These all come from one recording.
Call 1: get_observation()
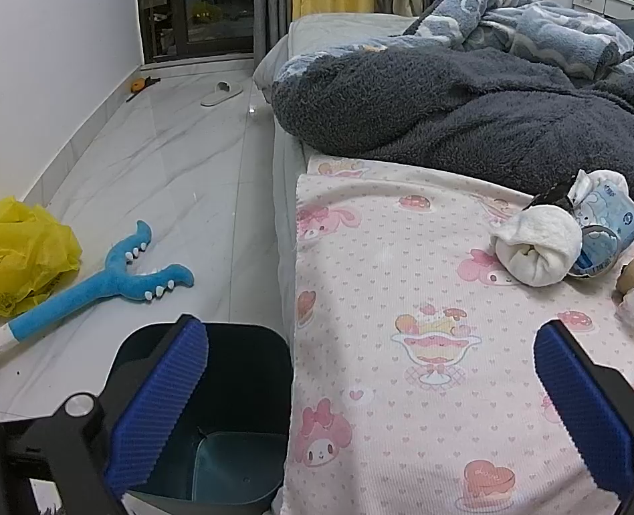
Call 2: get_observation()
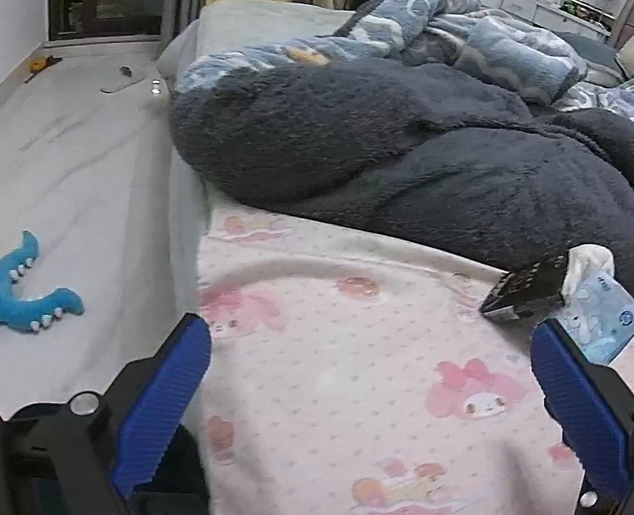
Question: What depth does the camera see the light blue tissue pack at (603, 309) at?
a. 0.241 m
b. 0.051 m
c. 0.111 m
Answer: a. 0.241 m

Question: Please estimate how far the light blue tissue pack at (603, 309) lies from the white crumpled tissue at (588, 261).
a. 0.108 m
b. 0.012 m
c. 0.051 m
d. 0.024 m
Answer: c. 0.051 m

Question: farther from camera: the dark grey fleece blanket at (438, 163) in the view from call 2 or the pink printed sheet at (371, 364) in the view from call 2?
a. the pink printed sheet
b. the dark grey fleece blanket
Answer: b. the dark grey fleece blanket

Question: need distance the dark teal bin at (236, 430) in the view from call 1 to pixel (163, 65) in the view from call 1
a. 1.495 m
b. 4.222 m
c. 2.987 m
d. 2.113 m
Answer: d. 2.113 m

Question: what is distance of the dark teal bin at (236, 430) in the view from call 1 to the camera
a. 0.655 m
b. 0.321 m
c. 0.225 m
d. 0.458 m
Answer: a. 0.655 m

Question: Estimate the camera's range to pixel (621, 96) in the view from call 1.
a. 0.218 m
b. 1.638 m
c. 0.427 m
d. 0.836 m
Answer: c. 0.427 m

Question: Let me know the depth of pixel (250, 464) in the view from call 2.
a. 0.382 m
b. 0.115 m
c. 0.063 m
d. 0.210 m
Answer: d. 0.210 m

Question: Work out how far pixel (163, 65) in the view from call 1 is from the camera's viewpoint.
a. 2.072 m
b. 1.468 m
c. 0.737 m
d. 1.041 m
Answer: a. 2.072 m

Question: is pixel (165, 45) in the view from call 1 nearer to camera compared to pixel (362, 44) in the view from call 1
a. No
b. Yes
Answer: a. No

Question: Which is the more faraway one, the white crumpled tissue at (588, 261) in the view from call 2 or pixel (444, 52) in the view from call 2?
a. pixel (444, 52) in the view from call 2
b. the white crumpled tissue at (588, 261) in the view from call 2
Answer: a. pixel (444, 52) in the view from call 2

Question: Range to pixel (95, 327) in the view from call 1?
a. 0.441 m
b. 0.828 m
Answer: b. 0.828 m

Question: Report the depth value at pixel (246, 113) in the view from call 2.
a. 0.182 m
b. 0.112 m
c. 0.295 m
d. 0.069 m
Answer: c. 0.295 m

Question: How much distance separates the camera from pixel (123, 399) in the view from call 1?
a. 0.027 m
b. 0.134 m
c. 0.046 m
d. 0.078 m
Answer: d. 0.078 m

